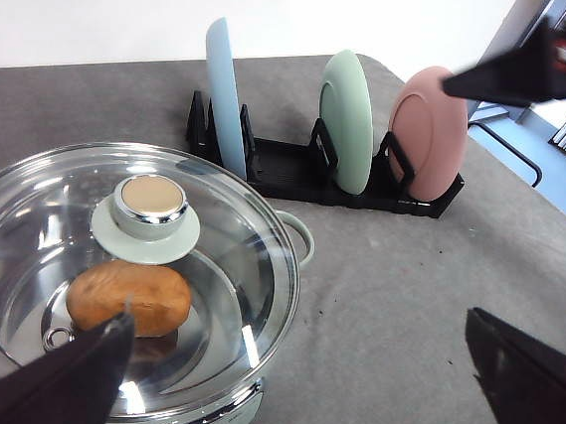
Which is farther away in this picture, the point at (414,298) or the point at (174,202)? That's the point at (414,298).
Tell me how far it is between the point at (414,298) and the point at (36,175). Estimated: 44.8 centimeters.
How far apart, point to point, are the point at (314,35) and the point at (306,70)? Estimated: 9.8 centimeters.
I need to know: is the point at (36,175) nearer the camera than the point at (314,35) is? Yep.
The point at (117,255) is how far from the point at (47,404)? Around 23.1 centimeters.
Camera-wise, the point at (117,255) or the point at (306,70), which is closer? The closer one is the point at (117,255).
